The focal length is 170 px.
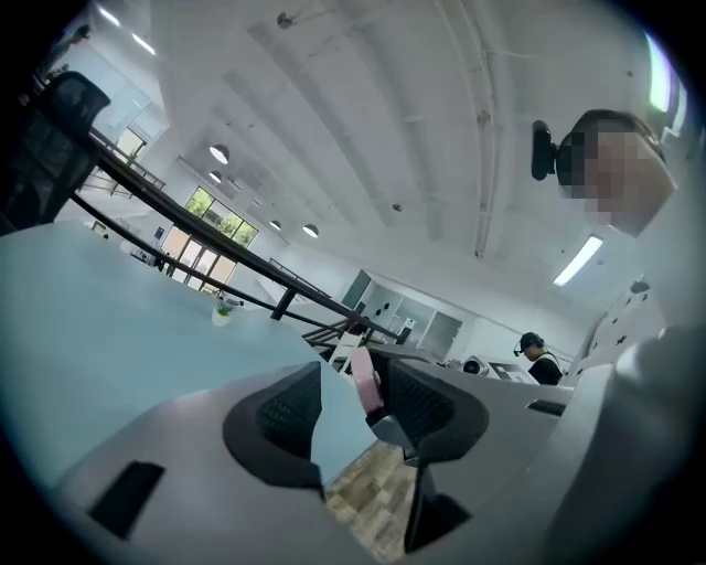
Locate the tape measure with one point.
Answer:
(364, 381)

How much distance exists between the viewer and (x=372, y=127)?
2.25m

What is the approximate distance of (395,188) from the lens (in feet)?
11.13

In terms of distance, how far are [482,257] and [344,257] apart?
4.02 meters

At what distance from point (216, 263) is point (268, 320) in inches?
277.31

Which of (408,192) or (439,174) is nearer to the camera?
(439,174)

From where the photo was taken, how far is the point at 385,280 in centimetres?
566.7

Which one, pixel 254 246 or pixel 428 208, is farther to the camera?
pixel 254 246

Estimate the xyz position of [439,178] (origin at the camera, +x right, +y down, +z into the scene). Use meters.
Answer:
(1.504, -1.804, 2.493)

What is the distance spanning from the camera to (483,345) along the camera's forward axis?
2736mm

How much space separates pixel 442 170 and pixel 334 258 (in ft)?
14.04

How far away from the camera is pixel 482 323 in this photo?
2917mm

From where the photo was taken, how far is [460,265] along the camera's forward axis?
360.3 centimetres

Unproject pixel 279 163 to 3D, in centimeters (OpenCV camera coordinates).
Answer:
(-219.5, -343.1, 409.3)

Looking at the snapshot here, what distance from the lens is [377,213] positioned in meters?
4.48

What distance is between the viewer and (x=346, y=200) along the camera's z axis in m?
4.80

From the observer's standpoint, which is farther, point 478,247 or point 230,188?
point 230,188

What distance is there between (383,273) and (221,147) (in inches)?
193.37
